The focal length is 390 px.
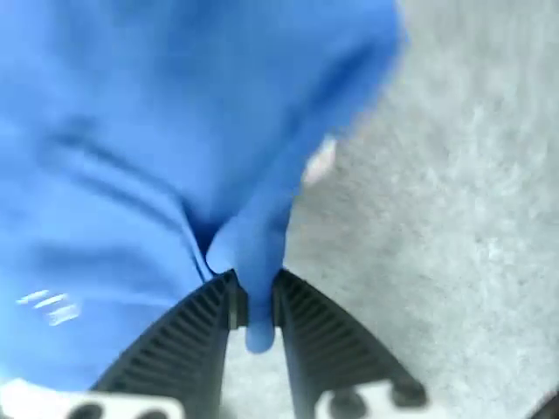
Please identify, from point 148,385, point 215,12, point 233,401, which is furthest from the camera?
point 233,401

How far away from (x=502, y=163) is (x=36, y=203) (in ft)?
0.750

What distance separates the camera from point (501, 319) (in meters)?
0.225

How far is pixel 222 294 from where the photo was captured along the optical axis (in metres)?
0.117

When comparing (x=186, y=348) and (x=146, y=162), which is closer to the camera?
(x=186, y=348)

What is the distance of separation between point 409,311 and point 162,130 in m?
0.165

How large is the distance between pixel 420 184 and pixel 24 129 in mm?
191

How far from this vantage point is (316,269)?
0.726ft

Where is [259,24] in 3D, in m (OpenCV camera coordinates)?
(-0.008, -0.077, 0.164)

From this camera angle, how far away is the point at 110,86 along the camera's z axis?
0.568ft

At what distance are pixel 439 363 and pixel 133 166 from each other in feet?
0.666

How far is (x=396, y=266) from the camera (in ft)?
0.717

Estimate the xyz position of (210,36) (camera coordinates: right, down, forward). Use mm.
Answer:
(-29, -73, 165)

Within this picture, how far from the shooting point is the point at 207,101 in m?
0.173

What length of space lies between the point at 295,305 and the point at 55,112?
141 millimetres

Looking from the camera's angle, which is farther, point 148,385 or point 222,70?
point 222,70

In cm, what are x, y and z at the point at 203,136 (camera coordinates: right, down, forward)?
(-3.4, -3.4, 17.7)

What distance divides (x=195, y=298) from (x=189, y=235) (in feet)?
0.254

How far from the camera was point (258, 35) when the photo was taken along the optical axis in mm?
165

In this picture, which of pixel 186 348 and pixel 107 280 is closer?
pixel 186 348

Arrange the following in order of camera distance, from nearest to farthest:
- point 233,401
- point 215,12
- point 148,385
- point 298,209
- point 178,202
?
point 148,385 → point 215,12 → point 178,202 → point 298,209 → point 233,401

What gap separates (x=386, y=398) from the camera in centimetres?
7.4

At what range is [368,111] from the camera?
0.193 metres
